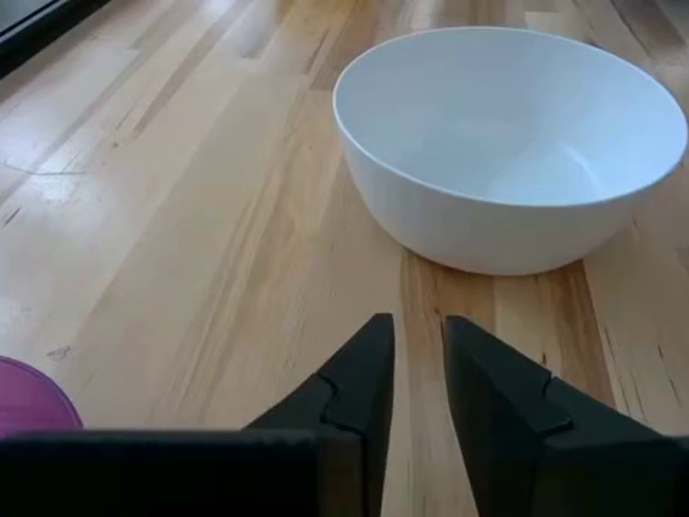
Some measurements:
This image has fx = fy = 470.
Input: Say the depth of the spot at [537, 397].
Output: Depth: 6.5 centimeters.
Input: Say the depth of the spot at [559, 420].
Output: Depth: 5.8 centimeters.
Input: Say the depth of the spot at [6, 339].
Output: Depth: 20.3 centimeters.
